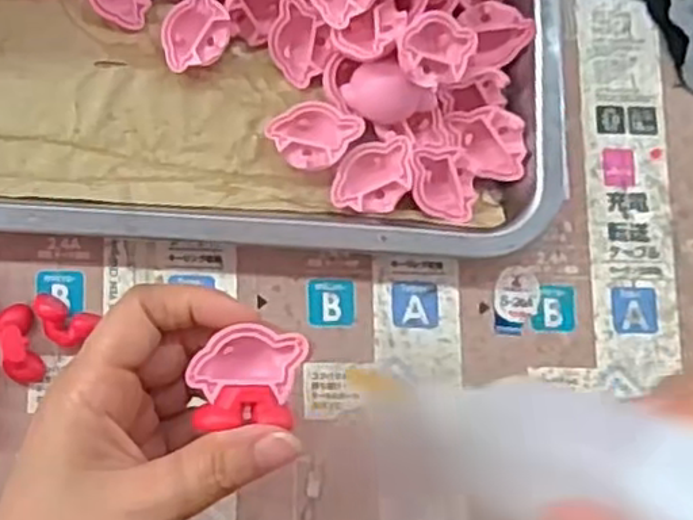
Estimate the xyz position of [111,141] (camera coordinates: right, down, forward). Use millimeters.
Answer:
(-100, -51, 332)

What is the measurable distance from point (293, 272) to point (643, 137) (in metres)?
0.170

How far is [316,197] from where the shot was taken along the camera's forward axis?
356mm

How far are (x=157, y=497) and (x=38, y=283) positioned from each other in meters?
0.123

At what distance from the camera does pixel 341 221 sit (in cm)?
35.1

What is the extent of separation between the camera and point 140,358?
255mm

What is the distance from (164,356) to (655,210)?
0.243 meters

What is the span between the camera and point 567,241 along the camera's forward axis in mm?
393

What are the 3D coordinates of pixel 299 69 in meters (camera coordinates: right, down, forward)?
(-0.022, -0.082, 0.357)

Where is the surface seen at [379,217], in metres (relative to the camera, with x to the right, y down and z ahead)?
(0.011, -0.018, 0.356)

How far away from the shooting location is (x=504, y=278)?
38.2cm

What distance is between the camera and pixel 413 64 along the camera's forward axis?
1.091 ft

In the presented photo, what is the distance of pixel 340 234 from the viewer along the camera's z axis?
344 mm

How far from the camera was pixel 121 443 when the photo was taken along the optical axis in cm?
24.2

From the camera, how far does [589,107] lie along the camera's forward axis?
15.94 inches
